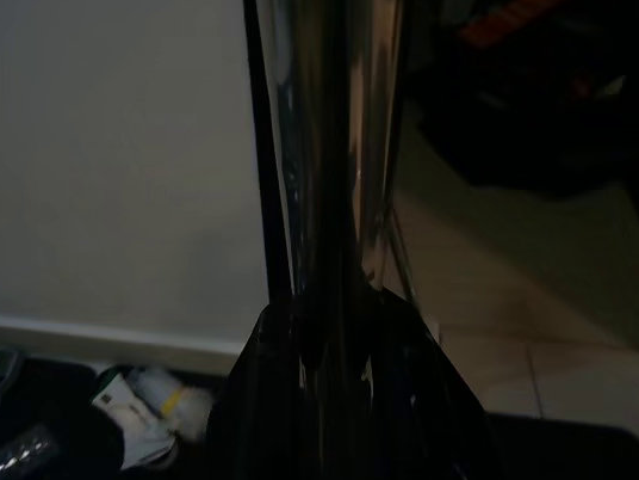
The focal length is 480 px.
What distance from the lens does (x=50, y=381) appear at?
78.2 cm

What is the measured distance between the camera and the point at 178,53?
18.11 inches

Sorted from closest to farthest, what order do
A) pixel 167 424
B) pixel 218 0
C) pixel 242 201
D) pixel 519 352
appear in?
pixel 218 0 → pixel 242 201 → pixel 167 424 → pixel 519 352

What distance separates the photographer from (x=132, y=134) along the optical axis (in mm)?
522

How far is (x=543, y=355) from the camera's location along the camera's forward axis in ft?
2.894

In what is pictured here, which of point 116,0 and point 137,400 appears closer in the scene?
point 116,0

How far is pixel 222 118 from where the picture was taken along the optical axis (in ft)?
1.646

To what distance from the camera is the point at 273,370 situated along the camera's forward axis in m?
0.071

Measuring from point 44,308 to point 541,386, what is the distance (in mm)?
844

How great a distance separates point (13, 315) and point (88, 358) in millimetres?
140

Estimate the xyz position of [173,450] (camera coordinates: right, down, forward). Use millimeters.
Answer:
(-217, 313, 699)

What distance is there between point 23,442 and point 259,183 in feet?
1.746

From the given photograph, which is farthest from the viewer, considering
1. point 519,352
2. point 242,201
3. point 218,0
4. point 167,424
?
point 519,352

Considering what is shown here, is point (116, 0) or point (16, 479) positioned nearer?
point (116, 0)

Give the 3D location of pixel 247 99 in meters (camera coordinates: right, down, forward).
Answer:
(-0.073, -0.140, 0.485)

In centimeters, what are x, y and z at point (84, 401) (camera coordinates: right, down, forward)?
(-38.3, 26.3, 75.9)

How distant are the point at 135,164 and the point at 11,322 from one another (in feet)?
1.445

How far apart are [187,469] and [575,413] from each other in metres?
0.634

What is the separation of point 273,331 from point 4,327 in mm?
879

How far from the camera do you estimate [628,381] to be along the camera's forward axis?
85.6cm

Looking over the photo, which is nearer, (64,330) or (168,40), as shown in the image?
(168,40)

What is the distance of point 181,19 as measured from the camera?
17.29 inches

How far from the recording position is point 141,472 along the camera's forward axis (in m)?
0.676
